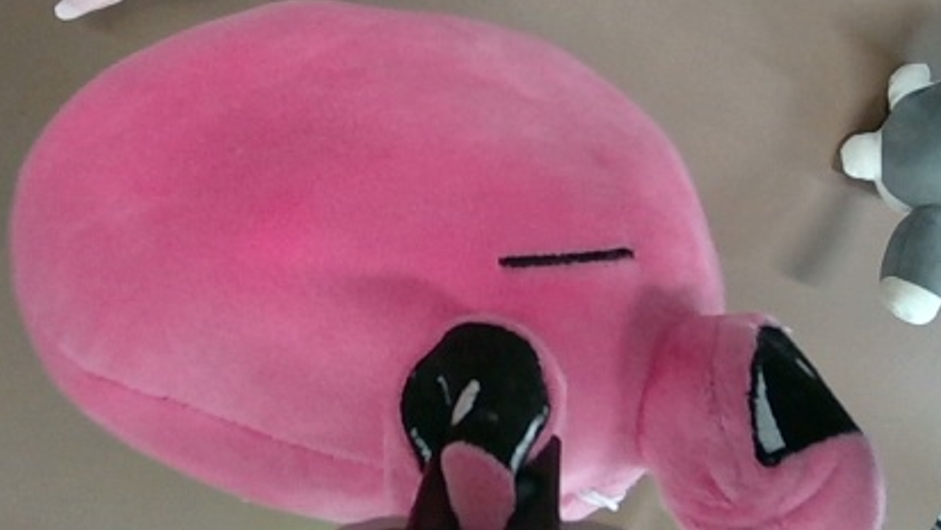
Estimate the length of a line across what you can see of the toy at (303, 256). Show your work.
True size ≈ 16.3 cm
Edge pixels: (13, 214), (772, 326)
Apparent size = √((772 - 13)² + (326 - 214)²) = 767 px
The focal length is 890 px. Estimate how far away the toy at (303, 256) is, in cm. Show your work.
Depth = focal length · true size / apparent size = 890 · 16.3 / 767 = 18.9 cm
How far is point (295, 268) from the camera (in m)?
0.183
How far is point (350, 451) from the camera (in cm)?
17.7
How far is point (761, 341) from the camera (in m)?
0.184
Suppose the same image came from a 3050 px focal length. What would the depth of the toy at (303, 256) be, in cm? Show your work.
Depth = focal length · true size / apparent size = 3050 · 16.3 / 767 = 64.8 cm
